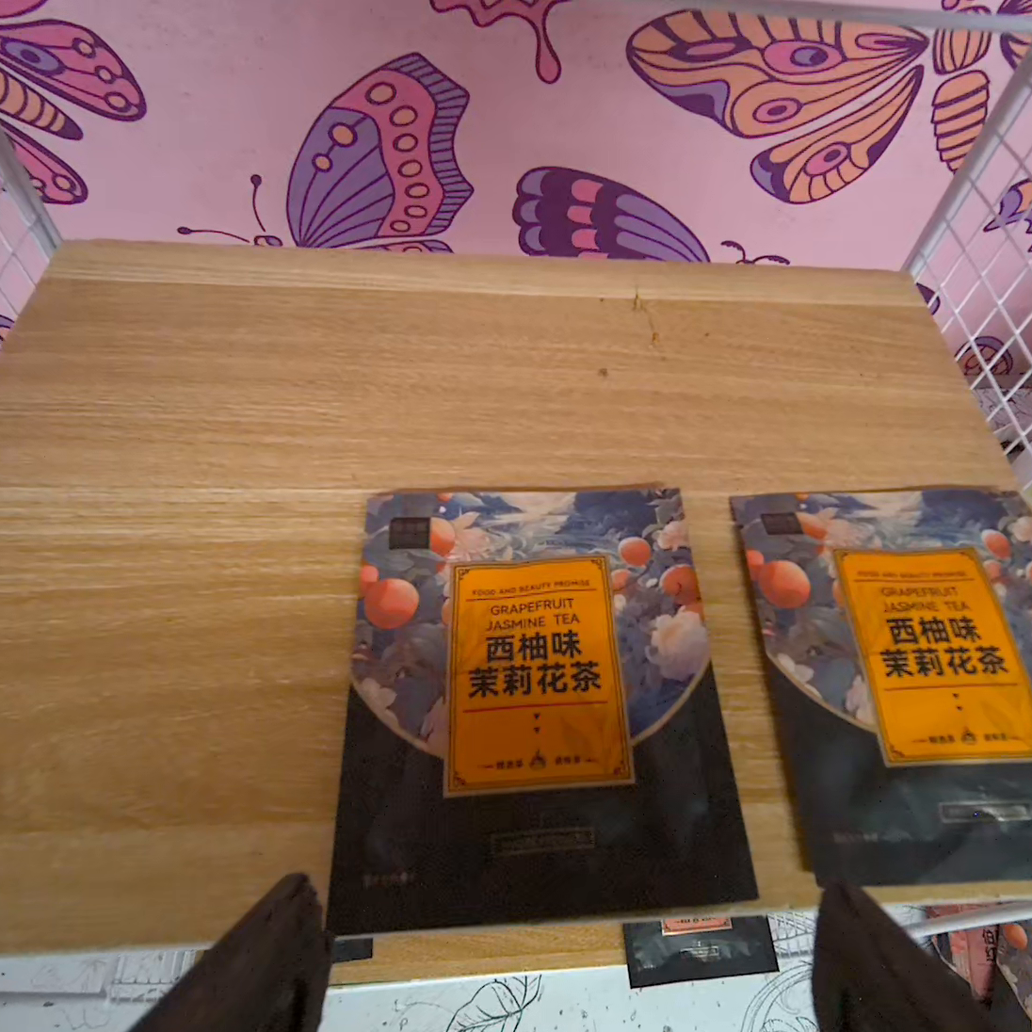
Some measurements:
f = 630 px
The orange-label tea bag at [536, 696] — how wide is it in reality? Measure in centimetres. 3.8 cm.
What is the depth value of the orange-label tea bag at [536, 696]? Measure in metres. 0.137 m.
